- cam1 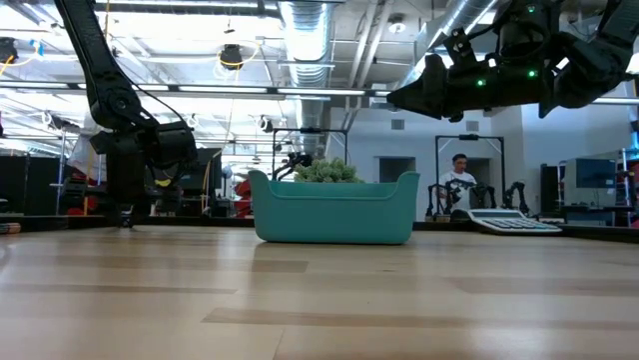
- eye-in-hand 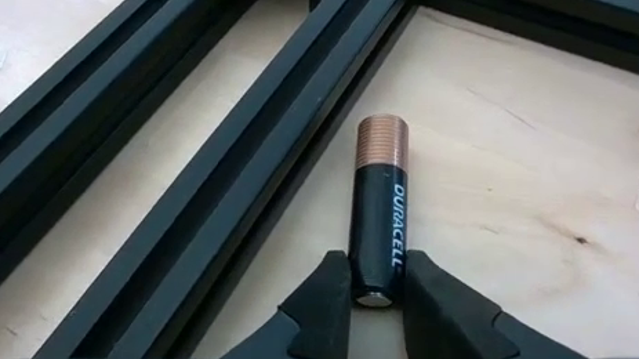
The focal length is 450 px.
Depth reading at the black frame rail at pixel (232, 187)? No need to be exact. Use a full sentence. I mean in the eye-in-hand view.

From where the picture was taken, the black frame rail at pixel (232, 187) is about 10 centimetres away.

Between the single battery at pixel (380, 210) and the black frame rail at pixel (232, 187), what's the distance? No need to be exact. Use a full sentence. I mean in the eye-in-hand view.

Taking depth into account, the single battery at pixel (380, 210) and the black frame rail at pixel (232, 187) are 3 centimetres apart.

